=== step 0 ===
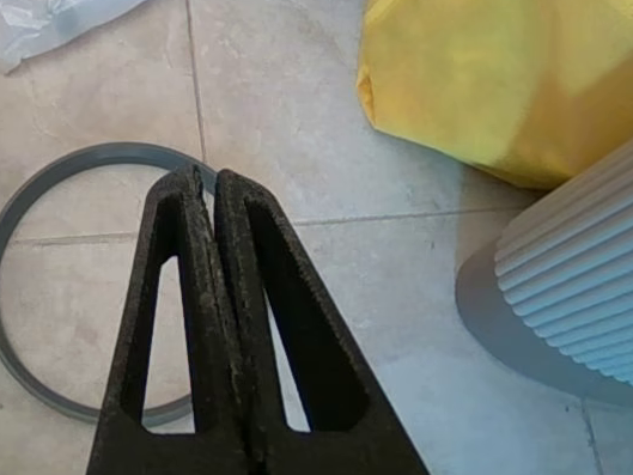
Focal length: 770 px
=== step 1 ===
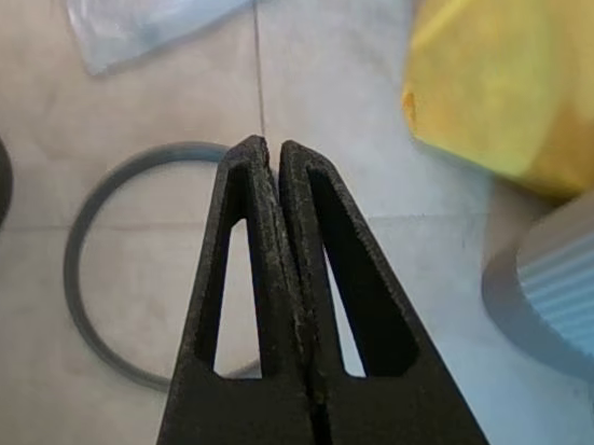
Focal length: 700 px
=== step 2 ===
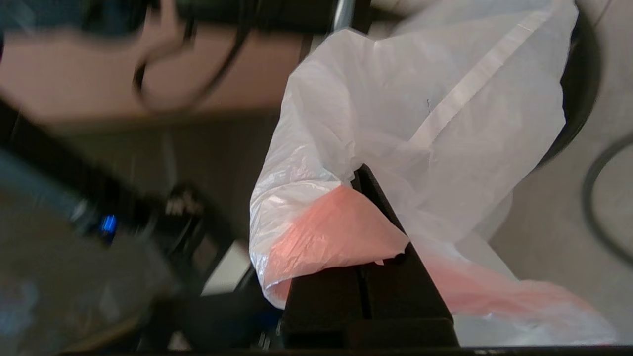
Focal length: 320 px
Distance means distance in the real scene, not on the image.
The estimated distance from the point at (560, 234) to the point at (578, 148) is sixteen centimetres.
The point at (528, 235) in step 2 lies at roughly sixty-one centimetres from the camera.
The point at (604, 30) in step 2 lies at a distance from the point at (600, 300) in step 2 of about forty-five centimetres.
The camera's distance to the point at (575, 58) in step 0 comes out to fifty-three centimetres.
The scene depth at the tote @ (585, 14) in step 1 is forty-nine centimetres.
